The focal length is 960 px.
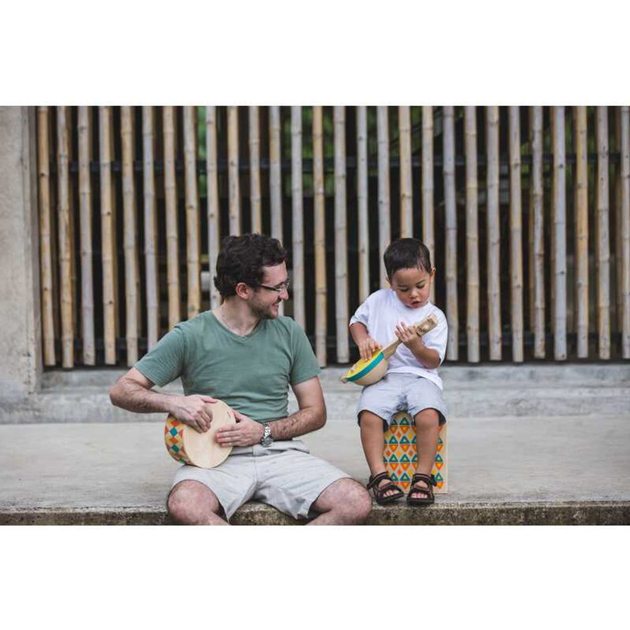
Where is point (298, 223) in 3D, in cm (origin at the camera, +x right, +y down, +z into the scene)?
(-12, -69, 730)

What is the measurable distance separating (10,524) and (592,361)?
4.88 metres

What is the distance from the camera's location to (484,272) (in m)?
7.67

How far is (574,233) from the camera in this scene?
7605 millimetres

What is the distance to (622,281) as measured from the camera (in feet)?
24.4

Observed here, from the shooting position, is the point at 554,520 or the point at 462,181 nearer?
the point at 554,520

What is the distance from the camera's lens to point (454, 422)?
6.95 meters

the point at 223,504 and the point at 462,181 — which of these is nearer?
the point at 223,504

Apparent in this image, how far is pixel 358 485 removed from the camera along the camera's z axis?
3.98 metres

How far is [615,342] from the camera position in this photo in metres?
7.57

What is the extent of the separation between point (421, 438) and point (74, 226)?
4277 mm

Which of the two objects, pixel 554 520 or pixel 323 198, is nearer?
pixel 554 520

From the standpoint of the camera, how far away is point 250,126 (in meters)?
7.28

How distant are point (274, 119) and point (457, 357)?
90.6 inches

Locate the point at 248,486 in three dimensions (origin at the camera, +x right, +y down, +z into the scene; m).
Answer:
(-0.28, 0.72, 4.00)

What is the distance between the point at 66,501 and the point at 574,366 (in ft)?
14.7

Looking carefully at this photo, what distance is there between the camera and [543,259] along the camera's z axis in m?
7.43

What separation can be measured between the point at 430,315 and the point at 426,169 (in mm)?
3346

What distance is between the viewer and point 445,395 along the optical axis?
7141mm

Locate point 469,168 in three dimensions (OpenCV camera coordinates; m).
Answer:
(1.18, -1.12, 7.35)

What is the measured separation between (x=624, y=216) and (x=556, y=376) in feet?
4.38
